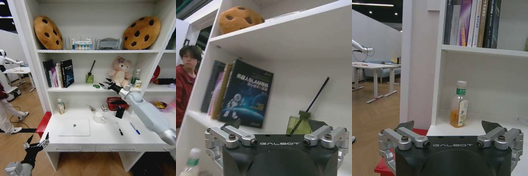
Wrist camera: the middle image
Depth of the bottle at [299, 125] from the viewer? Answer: 48.9 centimetres.
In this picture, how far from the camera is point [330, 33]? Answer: 36.7 centimetres.
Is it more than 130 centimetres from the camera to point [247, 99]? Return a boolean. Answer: False
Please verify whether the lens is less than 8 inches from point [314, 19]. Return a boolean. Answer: False
